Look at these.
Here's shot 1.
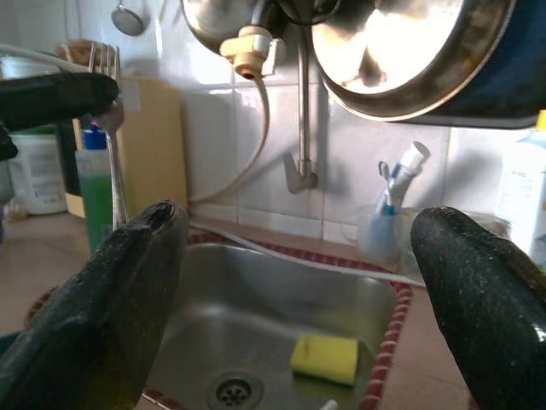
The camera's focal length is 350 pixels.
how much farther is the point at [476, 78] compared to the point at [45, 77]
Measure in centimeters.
20.1 centimetres
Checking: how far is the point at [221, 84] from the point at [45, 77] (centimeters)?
48.4 centimetres
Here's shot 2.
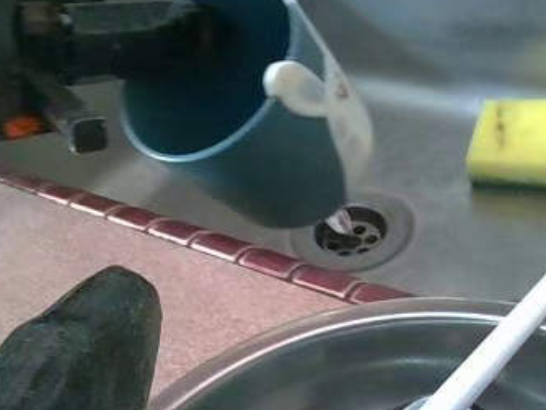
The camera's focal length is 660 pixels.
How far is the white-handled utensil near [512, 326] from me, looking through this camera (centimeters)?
12.6 centimetres
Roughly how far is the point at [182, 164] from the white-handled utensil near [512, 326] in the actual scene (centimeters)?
14.8 centimetres
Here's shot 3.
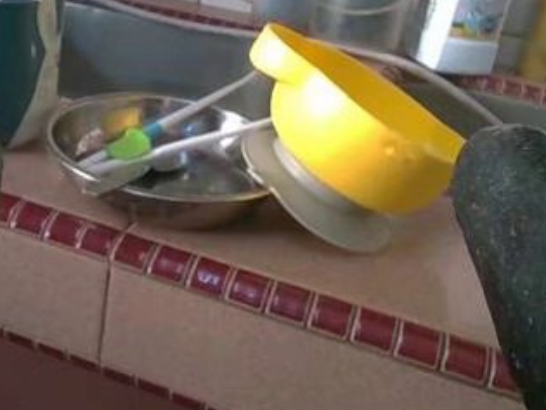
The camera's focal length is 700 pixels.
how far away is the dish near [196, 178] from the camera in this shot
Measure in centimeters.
40.0 centimetres
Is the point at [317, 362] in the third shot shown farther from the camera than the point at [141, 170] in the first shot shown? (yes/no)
No
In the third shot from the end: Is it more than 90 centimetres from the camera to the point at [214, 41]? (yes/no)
No
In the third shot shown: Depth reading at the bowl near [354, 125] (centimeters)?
32.9 centimetres
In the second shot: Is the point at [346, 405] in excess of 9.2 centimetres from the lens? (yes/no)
Yes
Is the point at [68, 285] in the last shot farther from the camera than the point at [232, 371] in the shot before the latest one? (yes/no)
Yes
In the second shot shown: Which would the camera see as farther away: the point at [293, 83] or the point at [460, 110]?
The point at [460, 110]
